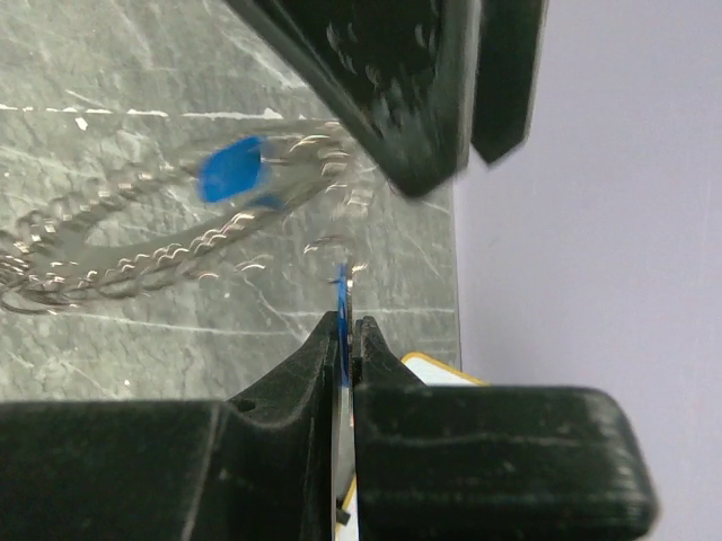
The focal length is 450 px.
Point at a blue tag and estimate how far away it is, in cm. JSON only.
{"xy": [231, 171], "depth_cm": 40.7}
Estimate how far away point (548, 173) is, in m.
0.57
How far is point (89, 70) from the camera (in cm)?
32.1
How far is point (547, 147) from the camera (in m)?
0.56
